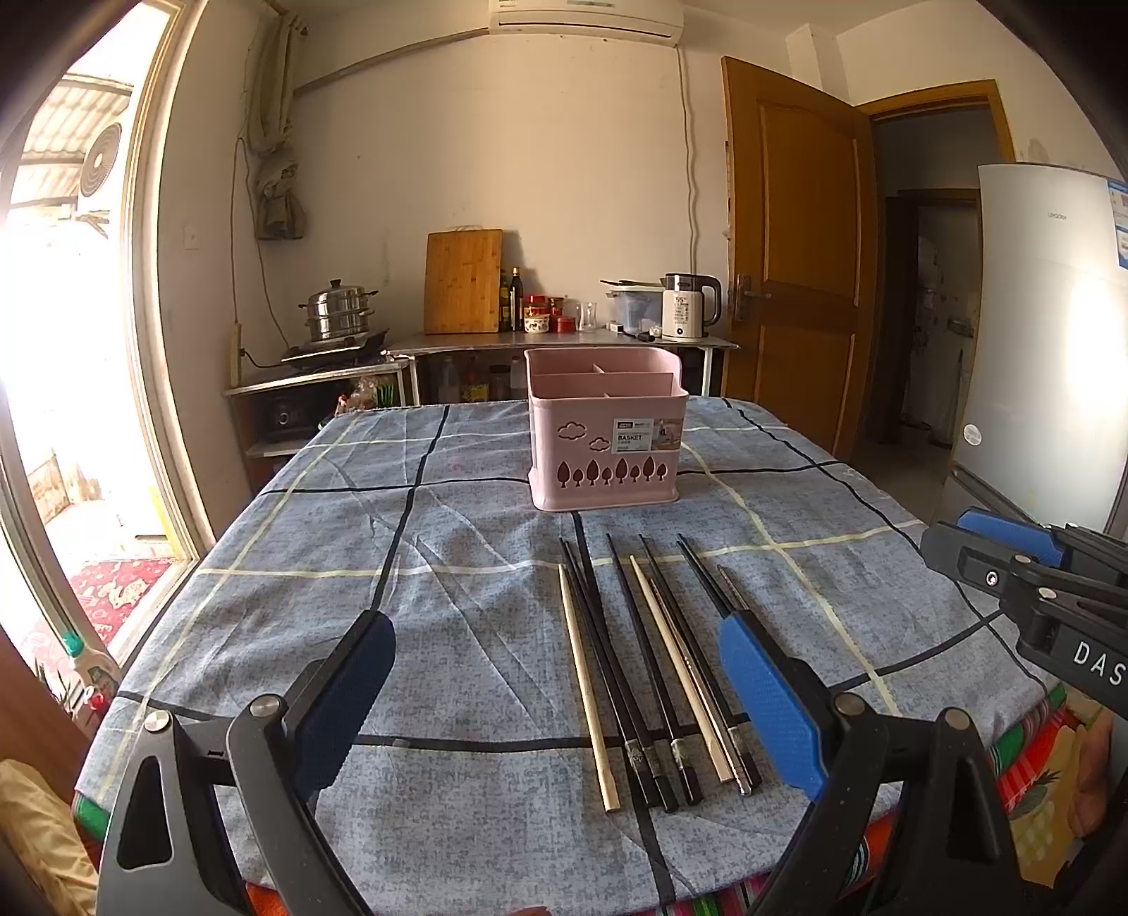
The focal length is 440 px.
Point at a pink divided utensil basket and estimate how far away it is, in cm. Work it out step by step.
Position in the image: (605, 409)
Edge pixels: (530, 430), (683, 425)
Size in the image = sqrt((683 - 530)**2 + (430 - 425)**2) = 153 px
Real size ~ 14.4 cm
Depth = focal length * real size / size in the image = 440 * 14.4 / 153 = 41.4 cm
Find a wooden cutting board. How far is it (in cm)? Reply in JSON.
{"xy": [464, 262], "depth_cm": 153.0}
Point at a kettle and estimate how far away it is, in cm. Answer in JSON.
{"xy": [683, 297], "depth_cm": 129.6}
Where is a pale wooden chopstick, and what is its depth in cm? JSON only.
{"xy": [605, 774], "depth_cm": 17.9}
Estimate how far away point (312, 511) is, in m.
0.41
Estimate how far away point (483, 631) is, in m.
0.27
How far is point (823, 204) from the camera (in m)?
1.21
